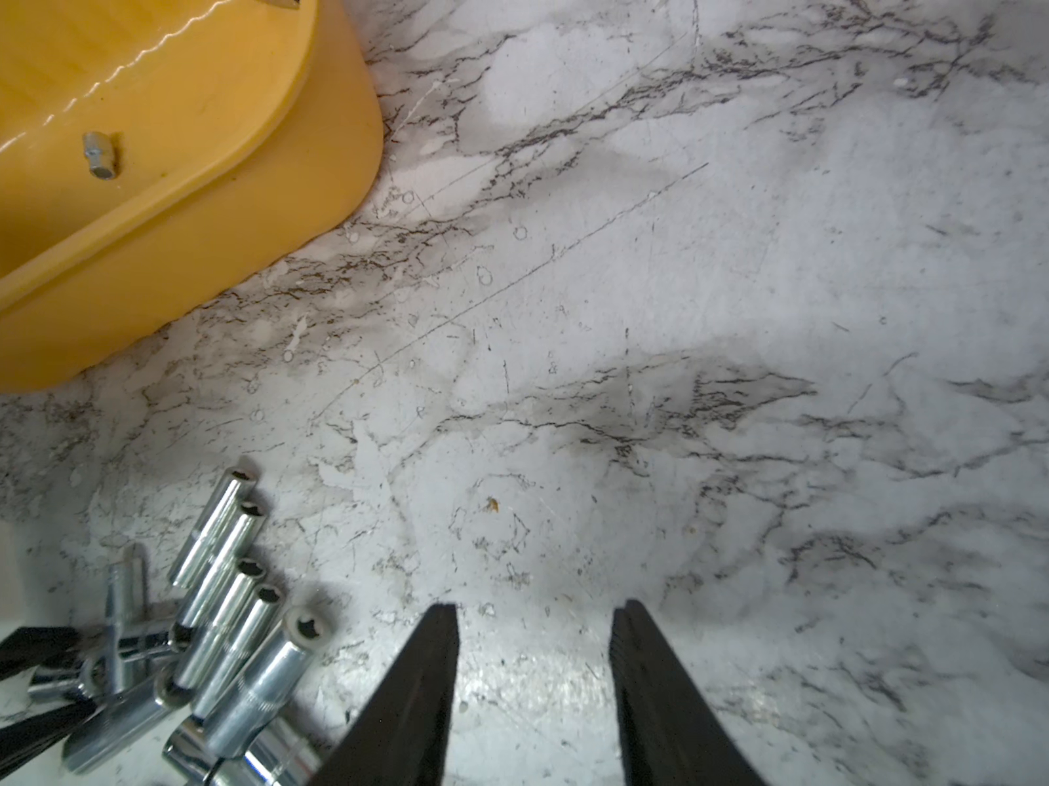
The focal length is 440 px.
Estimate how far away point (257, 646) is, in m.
0.171
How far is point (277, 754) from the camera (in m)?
0.158
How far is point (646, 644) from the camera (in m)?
0.080
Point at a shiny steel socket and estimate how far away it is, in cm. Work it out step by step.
Pixel: (255, 697)
Opposite edges: (244, 667), (287, 700)
Size in the image = sqrt((287 - 244)^2 + (700 - 667)^2) = 54 px
Actual size ≈ 1.9 cm
Depth = focal length * actual size / size in the image = 440 * 1.9 / 54 = 15.5 cm
